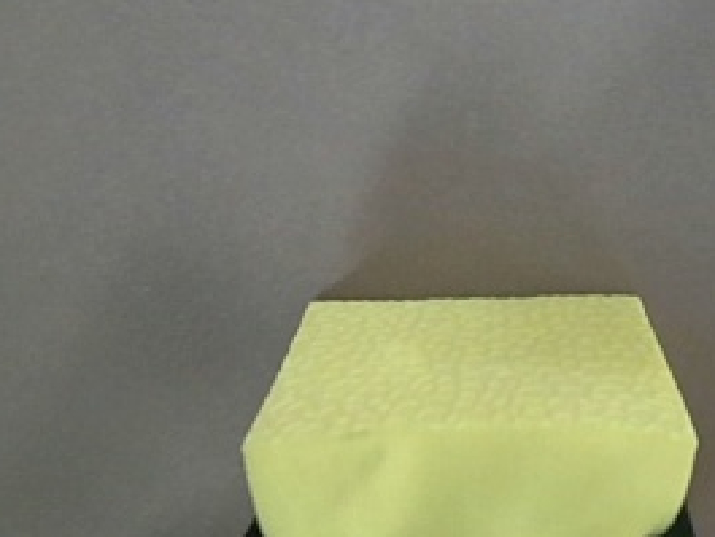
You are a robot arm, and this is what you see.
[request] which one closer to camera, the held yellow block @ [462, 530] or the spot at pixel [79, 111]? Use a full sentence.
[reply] In the comparison between the held yellow block @ [462, 530] and the spot at pixel [79, 111], the closer to the camera is the held yellow block @ [462, 530].
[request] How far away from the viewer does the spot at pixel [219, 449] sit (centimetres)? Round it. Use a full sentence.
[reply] The spot at pixel [219, 449] is at a depth of 21 centimetres.
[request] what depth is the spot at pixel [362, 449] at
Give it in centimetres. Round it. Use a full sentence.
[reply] The distance between the lens and the spot at pixel [362, 449] is 14 centimetres.
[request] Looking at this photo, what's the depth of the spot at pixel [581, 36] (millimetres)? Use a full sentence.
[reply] From the viewpoint of this photo, the spot at pixel [581, 36] is 178 millimetres away.
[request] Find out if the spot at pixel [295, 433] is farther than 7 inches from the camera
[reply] no
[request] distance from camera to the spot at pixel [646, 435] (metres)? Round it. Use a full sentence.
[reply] From the lens, the spot at pixel [646, 435] is about 0.13 metres away.
